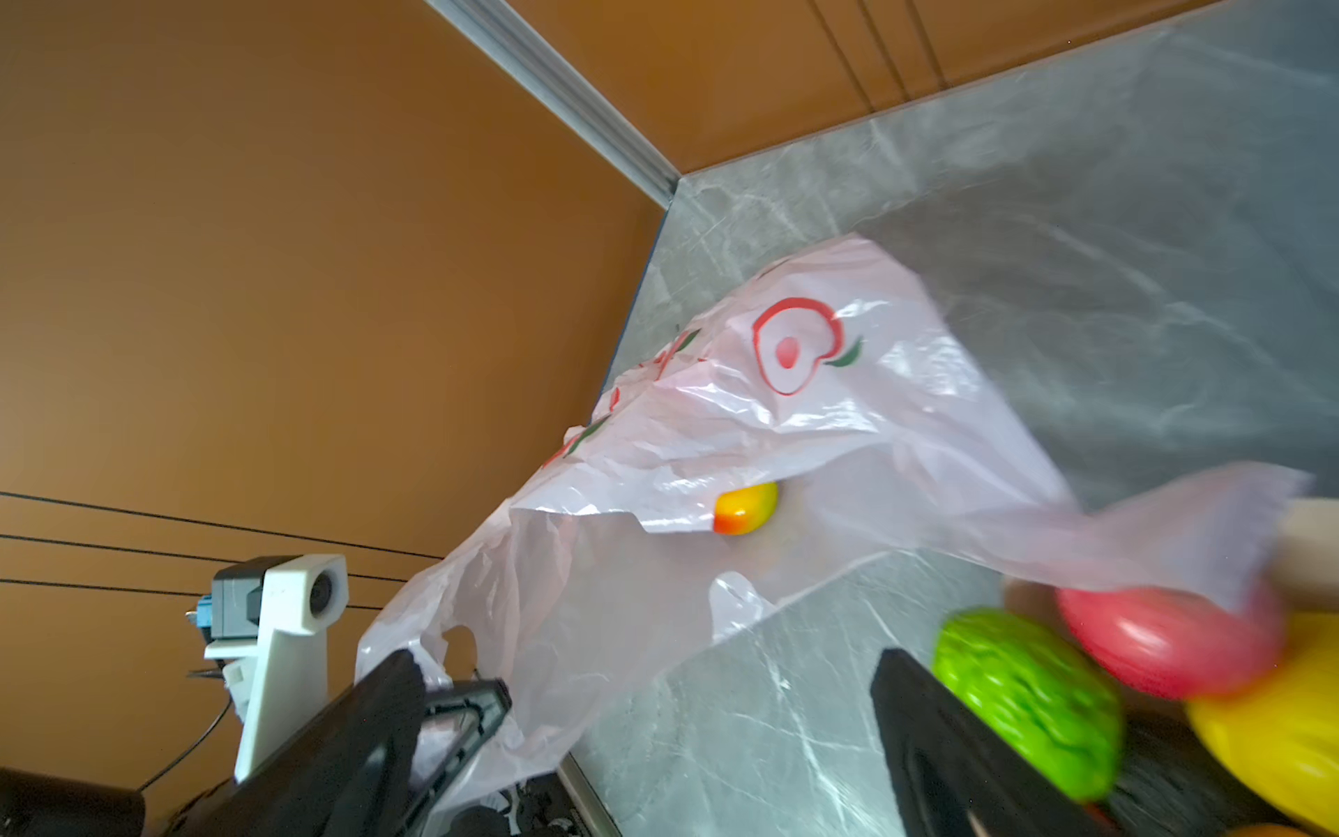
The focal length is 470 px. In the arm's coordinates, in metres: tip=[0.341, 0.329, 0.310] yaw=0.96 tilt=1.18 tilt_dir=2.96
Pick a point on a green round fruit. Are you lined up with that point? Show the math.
Green round fruit: pixel (1011, 669)
Going straight down, the gripper lands at: (1011, 686)
Offset right in the image ≈ 0.025 m
Offset up in the image ≈ 0.005 m
Image right, in the arm's axes = (cos(yaw), sin(yaw)) = (cos(0.96), sin(0.96)) = (0.574, 0.819)
Image up, in the arm's axes = (-sin(yaw), cos(yaw)) = (-0.819, 0.574)
Move = offset right × image right + offset up × image up = 0.025 × (0.574, 0.819) + 0.005 × (-0.819, 0.574) = (0.010, 0.023) m
Target = tip + move = (0.341, 0.329) + (0.010, 0.023) = (0.351, 0.352) m
Length of the move = √(0.010² + 0.023²) = 0.025 m
Lined up (within 0.02 m)? 0.025 ≥ 0.02, so no
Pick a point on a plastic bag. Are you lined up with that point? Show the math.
Plastic bag: pixel (820, 388)
Going straight down, the gripper lands at: (1011, 686)
Offset right in the image ≈ -0.008 m
Offset up in the image ≈ 0.127 m
Image right, in the arm's axes = (cos(yaw), sin(yaw)) = (cos(0.96), sin(0.96)) = (0.574, 0.819)
Image up, in the arm's axes = (-sin(yaw), cos(yaw)) = (-0.819, 0.574)
Move = offset right × image right + offset up × image up = -0.008 × (0.574, 0.819) + 0.127 × (-0.819, 0.574) = (-0.109, 0.066) m
Target = tip + move = (0.341, 0.329) + (-0.109, 0.066) = (0.232, 0.395) m
Length of the move = √((-0.109)² + 0.066²) = 0.127 m
Lined up (within 0.02 m)? 0.127 ≥ 0.02, so no
